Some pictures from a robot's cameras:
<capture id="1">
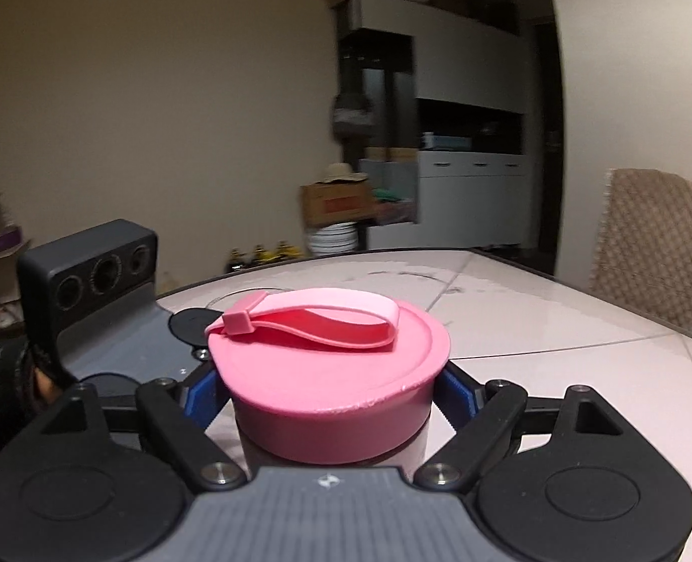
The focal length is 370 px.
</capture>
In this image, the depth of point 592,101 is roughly 1.0 m.
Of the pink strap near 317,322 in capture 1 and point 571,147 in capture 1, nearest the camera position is the pink strap near 317,322 in capture 1.
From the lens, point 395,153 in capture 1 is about 2.5 m away.
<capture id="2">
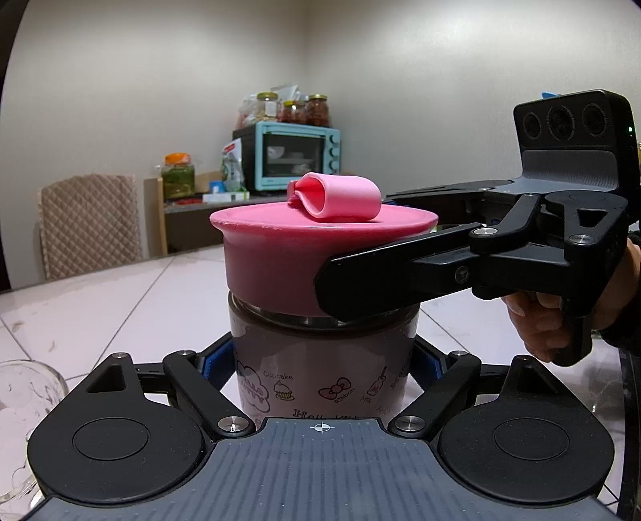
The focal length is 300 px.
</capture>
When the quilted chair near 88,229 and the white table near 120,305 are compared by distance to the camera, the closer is the white table.
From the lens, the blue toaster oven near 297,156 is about 1.3 m away.
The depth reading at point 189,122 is 1.1 m.
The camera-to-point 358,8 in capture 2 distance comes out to 1.1 m.
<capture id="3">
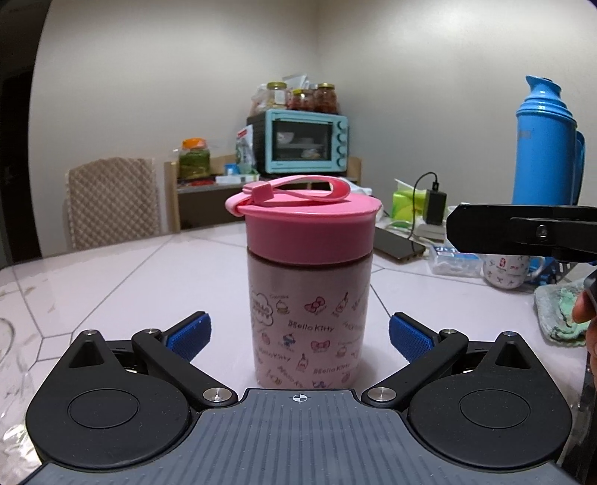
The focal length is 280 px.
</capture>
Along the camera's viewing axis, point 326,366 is 0.2 m out.
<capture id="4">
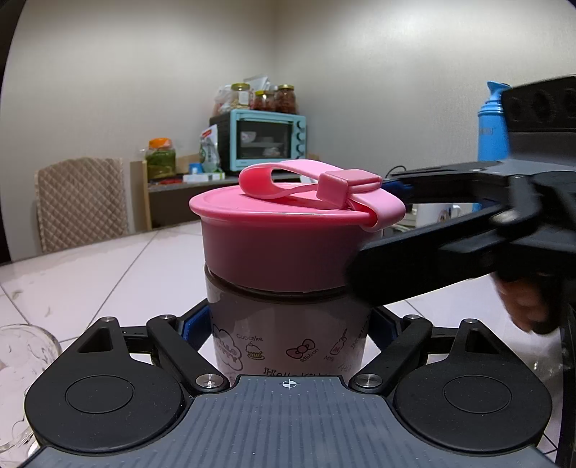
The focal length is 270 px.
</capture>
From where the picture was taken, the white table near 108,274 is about 0.3 m away.
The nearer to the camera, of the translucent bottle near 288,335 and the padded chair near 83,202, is the translucent bottle.
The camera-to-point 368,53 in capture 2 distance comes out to 1.1 m.
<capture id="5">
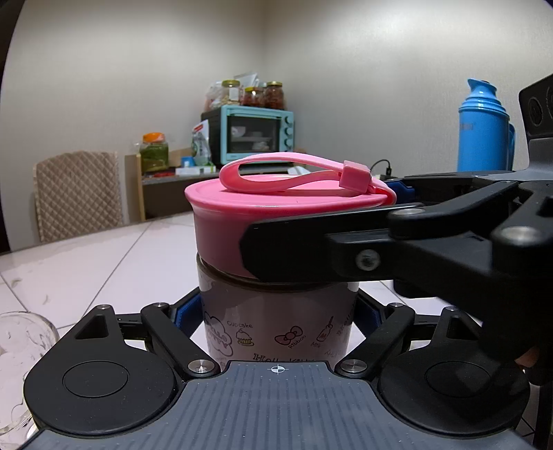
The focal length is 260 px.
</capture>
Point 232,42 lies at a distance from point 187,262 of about 1.5 m.
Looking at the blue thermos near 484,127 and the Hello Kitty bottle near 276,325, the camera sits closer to the Hello Kitty bottle.
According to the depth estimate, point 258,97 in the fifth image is 1.2 m from the camera.
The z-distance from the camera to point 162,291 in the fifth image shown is 0.3 m.
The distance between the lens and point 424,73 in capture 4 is 0.8 m.
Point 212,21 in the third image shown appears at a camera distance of 1.1 m.
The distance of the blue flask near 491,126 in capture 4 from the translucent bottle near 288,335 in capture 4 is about 0.5 m.
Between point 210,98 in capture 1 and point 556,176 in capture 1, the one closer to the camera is point 210,98 in capture 1.
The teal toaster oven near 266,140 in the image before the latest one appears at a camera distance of 1.3 m.
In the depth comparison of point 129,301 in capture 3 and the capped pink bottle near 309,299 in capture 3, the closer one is the capped pink bottle near 309,299 in capture 3.
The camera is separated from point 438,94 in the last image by 0.8 m.
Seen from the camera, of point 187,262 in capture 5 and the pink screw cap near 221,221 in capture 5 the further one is point 187,262 in capture 5.
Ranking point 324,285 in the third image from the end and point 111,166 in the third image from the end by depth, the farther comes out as point 111,166 in the third image from the end.
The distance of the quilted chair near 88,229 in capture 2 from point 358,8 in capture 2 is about 1.6 m.
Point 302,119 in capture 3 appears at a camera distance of 1.2 m.
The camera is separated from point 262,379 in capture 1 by 0.1 m.
